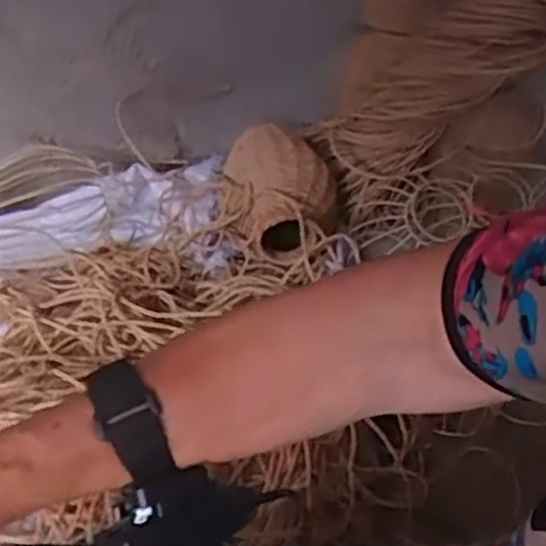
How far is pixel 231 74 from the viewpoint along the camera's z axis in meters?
1.469

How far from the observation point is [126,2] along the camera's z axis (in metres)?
1.216

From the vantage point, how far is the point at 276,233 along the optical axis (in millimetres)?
1131

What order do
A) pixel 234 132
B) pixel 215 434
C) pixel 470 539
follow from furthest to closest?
pixel 234 132 → pixel 470 539 → pixel 215 434

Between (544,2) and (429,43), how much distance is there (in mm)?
168

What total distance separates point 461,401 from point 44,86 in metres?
1.034

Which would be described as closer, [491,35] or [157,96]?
[491,35]

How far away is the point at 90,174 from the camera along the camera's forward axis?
1.320 metres

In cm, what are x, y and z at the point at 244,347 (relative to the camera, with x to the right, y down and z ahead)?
(-1.3, 3.4, 36.1)

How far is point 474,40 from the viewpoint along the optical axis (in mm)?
1091

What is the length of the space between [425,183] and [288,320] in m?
0.764

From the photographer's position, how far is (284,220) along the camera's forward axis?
1.165 m

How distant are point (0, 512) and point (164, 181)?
3.407 ft

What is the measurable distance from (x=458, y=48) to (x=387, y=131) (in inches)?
6.63

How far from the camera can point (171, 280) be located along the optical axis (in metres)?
1.218

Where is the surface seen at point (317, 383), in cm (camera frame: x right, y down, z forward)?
(2.1, 5.2, 36.7)

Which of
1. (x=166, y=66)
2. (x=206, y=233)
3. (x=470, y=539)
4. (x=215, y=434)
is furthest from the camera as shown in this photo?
(x=166, y=66)

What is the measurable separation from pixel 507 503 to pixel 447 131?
1.830ft

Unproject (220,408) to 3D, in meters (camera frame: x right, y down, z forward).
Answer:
(-0.024, 0.062, 0.358)

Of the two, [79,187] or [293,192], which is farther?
[79,187]

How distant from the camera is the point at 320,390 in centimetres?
36.9

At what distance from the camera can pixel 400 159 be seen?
124.5 cm
